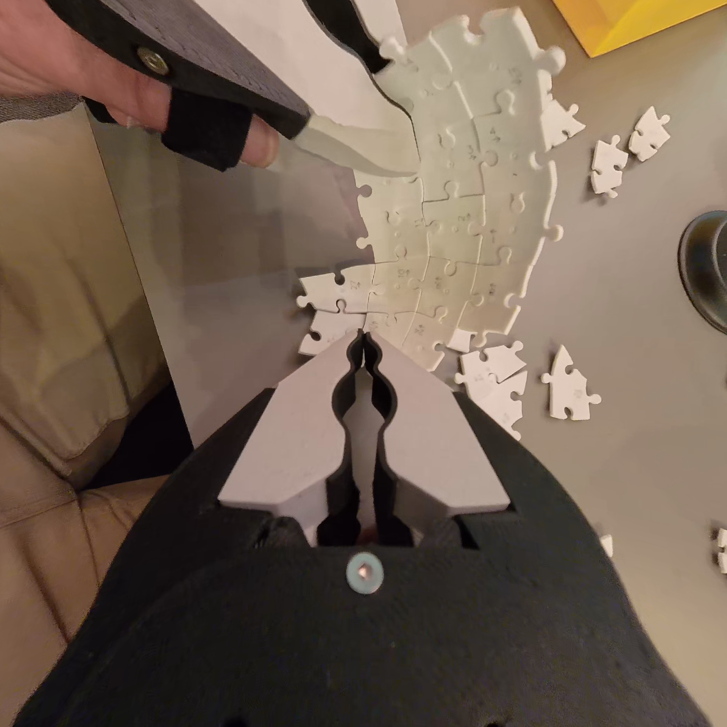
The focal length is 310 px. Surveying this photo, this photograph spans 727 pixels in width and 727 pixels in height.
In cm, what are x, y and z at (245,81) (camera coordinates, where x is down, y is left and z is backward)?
(-7.1, 2.9, -7.6)

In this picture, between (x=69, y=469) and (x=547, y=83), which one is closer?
(x=547, y=83)

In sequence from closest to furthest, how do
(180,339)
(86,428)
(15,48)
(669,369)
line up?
1. (15,48)
2. (180,339)
3. (669,369)
4. (86,428)

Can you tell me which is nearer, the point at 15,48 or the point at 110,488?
the point at 15,48

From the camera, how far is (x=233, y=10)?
0.238 feet

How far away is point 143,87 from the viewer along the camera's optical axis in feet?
0.276

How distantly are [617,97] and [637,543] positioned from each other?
0.957ft

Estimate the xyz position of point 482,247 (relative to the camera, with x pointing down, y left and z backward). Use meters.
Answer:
(-0.049, -0.050, -0.129)

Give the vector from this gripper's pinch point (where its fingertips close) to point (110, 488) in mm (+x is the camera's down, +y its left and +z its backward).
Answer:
(108, 188, -74)

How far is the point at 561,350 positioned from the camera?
6.83 inches

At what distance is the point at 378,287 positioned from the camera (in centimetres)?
15.9

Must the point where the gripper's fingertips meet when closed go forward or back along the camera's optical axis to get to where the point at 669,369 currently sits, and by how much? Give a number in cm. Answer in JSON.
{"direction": "forward", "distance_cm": 3.7}

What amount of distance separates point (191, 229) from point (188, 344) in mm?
59

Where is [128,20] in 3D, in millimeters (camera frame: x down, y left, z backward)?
(-70, 48, -62)

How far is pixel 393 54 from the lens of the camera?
0.300 feet

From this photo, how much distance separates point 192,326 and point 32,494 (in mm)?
144

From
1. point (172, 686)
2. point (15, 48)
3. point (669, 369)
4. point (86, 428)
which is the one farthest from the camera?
point (86, 428)

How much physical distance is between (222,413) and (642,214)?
0.287m

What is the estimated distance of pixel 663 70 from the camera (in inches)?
8.87

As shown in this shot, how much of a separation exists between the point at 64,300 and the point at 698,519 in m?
0.400

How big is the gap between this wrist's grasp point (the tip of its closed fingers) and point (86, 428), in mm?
209

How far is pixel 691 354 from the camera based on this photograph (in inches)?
7.63

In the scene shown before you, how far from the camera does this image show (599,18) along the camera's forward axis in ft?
0.642

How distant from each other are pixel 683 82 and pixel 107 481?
54.8cm

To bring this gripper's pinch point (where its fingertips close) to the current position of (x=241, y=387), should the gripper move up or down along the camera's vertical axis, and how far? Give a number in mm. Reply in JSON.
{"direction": "down", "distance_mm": 26}

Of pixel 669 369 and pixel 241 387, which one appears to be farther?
pixel 669 369

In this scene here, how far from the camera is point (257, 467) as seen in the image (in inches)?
2.78
